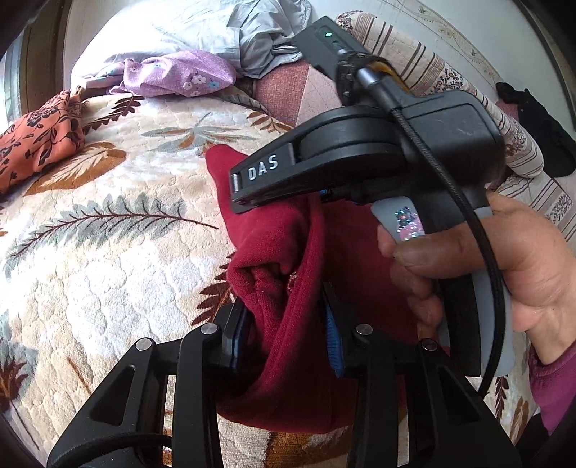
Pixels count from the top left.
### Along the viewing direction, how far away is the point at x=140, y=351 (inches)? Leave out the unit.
2.3

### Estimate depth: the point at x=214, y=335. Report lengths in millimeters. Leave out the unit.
73

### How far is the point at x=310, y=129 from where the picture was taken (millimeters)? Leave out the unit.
76

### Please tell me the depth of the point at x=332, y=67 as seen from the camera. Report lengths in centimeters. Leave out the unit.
8.3

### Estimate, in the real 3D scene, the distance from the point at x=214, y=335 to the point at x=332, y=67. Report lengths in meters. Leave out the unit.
0.128

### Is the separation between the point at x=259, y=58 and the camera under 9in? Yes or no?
No.

